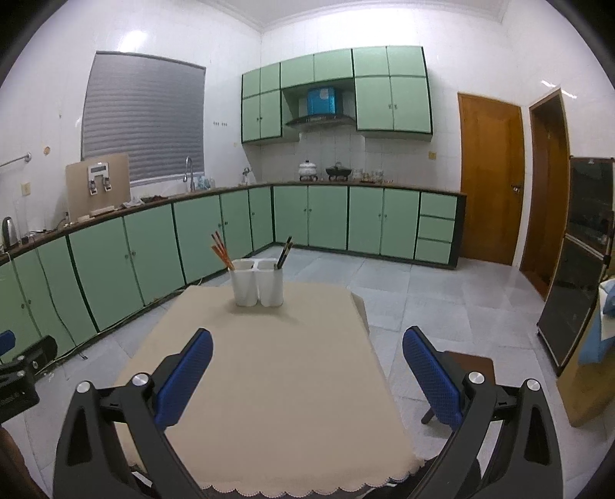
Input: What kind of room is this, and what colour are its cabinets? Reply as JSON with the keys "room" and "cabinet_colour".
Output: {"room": "kitchen", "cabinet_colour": "green"}
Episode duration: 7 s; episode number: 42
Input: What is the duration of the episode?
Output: 7 s
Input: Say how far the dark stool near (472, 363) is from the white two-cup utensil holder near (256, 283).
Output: 2.9 feet
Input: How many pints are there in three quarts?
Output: 6 pints
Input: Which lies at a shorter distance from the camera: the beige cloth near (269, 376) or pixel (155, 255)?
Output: The beige cloth near (269, 376)
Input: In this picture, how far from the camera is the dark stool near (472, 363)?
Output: 2.3 feet
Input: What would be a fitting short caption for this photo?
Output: Robot gripper facing a table in a green-cabinet kitchen
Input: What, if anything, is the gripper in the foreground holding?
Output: Nothing
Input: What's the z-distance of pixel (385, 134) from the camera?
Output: 7.2 feet
